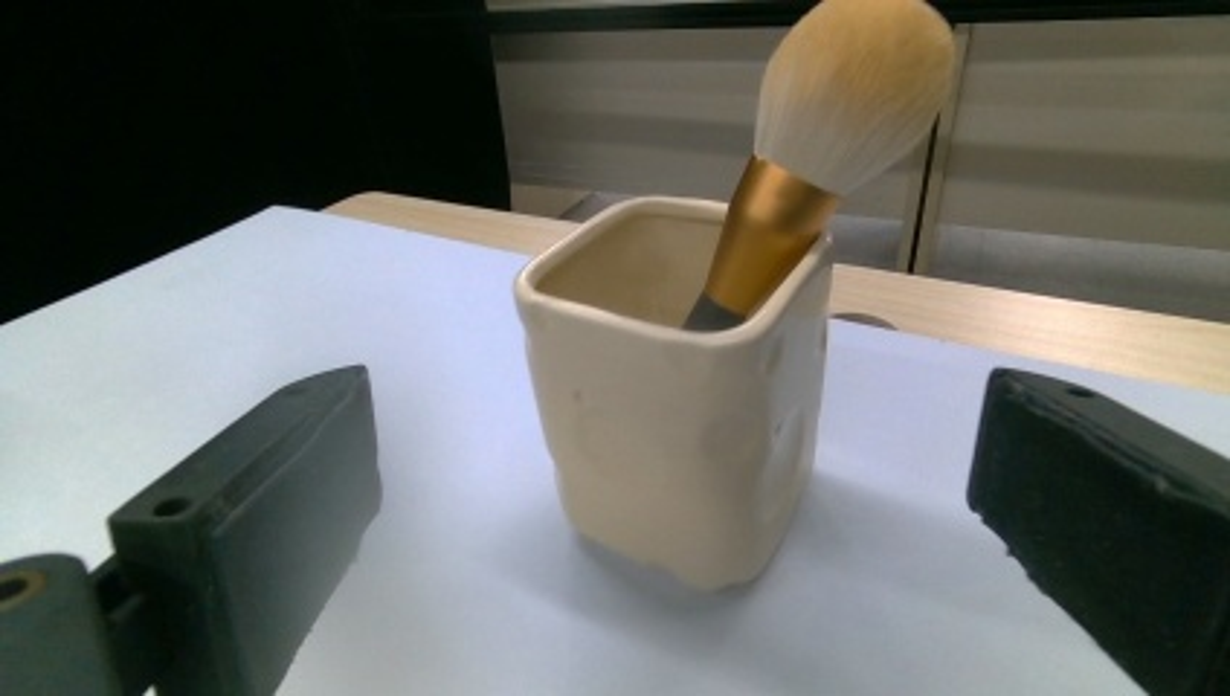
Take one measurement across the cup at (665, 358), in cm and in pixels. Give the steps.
True size ≈ 12.8 cm
Endpoints: (645, 561), (681, 201)
Size in the image = √((681 − 645)² + (561 − 201)²) = 362 px
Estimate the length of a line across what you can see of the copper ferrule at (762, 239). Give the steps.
True size ≈ 4.4 cm
Endpoints: (726, 308), (795, 178)
Size in the image = √((795 − 726)² + (308 − 178)²) = 147 px
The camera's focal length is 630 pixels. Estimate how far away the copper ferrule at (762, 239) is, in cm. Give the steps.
Depth = focal length × true size / size in the image = 630 × 4.4 / 147 = 18.9 cm
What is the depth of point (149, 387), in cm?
36.5
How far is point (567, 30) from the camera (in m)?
1.17
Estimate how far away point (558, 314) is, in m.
0.18
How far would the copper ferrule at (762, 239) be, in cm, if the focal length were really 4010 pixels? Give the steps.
Depth = focal length × true size / size in the image = 4010 × 4.4 / 147 = 120.0 cm
